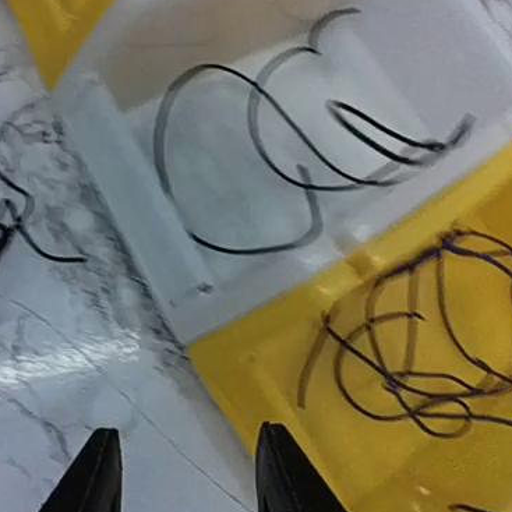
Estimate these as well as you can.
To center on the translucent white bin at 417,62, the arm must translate right.
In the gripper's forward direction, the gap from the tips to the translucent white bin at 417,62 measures 163 millimetres.
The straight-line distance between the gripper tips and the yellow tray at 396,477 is 152 millimetres.
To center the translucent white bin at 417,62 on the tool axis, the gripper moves 116 millimetres right and 58 millimetres up.
